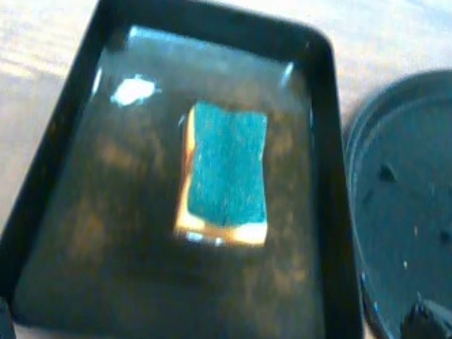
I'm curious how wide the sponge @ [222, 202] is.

about 5.0 centimetres

